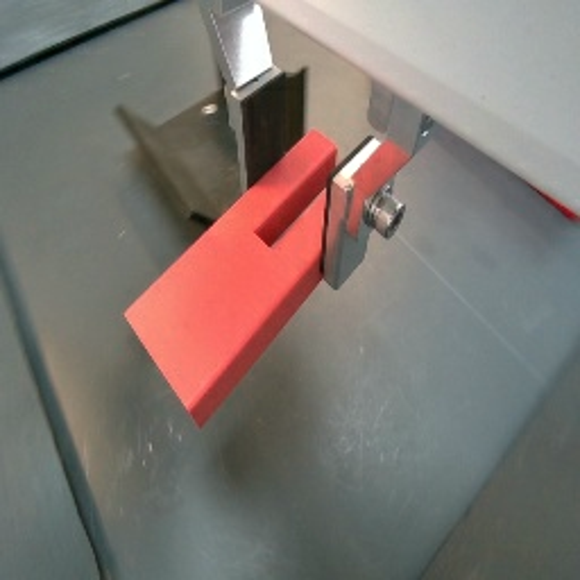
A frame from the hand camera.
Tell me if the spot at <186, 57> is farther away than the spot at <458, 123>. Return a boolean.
true

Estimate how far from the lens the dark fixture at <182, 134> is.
approximately 12.5 inches

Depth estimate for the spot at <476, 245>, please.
approximately 10.6 inches

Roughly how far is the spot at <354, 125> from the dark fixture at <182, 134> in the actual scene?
approximately 6.3 inches

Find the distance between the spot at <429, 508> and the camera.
approximately 7.5 inches

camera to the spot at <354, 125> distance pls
approximately 13.1 inches

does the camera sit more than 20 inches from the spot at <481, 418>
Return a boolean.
false

